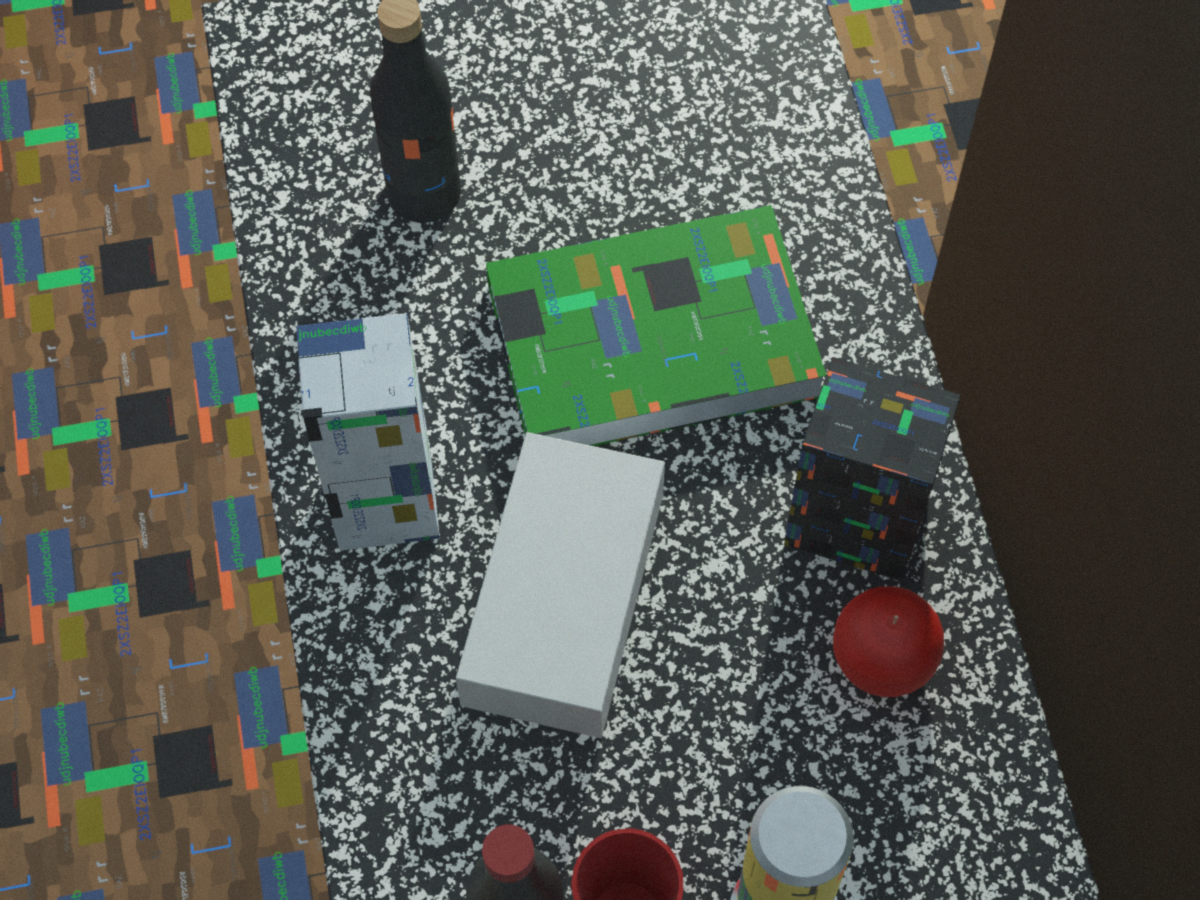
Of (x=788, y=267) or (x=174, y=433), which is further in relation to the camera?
(x=174, y=433)

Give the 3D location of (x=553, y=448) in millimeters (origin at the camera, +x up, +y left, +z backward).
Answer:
(1, 34, -1554)

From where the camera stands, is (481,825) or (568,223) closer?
(481,825)

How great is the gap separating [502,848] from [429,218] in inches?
24.55

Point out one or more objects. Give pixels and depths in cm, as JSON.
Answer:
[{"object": "box", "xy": [868, 467], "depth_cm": 143.0}]

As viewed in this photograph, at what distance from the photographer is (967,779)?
1502 mm

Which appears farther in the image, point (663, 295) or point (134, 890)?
point (134, 890)

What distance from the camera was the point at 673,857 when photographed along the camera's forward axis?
1389mm

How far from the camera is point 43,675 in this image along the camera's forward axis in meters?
2.468

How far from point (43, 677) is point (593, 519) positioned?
1.153 m

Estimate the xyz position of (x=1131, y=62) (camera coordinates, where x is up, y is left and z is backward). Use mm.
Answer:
(316, -433, -1746)

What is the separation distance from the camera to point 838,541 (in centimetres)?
154.5

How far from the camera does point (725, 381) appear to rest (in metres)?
1.603

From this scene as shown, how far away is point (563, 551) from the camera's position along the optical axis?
1.518 meters

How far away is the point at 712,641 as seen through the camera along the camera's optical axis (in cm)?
154.9

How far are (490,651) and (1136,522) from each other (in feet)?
2.378

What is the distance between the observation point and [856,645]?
58.34 inches

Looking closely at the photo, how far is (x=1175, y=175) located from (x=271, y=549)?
4.065 feet
